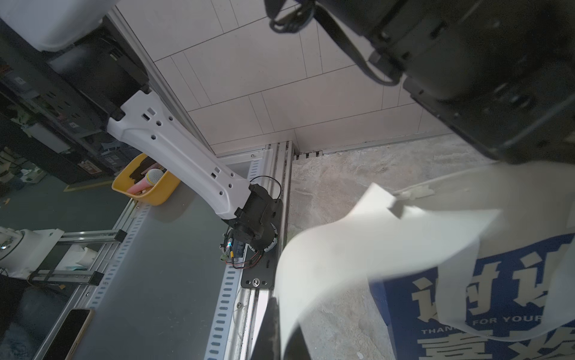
Which has the larger distance to the camera, point (92, 240) or point (366, 301)?

Point (92, 240).

Next, the distance between point (307, 216) and point (92, 240). No need to be exact. Write numbers in words.

Six hundred ninety-five millimetres.

Depth reading at point (413, 324)? No need to be exact. Write numbers in words.

Two hundred four millimetres.

Point (127, 293): less than 800 millimetres from camera?

Yes.

Check: point (163, 292) nearer than 310 millimetres to camera?

No.

